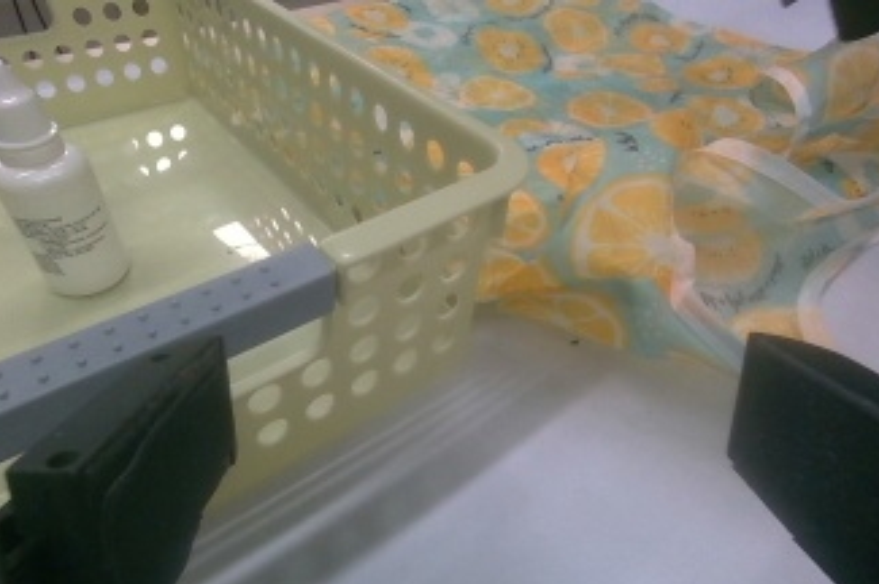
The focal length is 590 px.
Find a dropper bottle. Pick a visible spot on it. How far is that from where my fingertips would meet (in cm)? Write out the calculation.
Where the fingertips would meet: at (475, 363), depth ≈ 11.4 cm
Dropper bottle: at (55, 190), depth ≈ 19.8 cm
Ahead = object depth - fingertip depth = 19.8 - 11.4 = 8.4 cm
Right of the fingertips ≈ -13.5 cm
Down from the fingertips ≈ -5.3 cm
Distance = √(ahead² + right² + down²) = √(8.4² + (-13.5)² + (-5.3)²) = 16.8 cm
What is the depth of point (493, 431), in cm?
19.7
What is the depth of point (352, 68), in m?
0.205
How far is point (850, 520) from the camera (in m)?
0.072
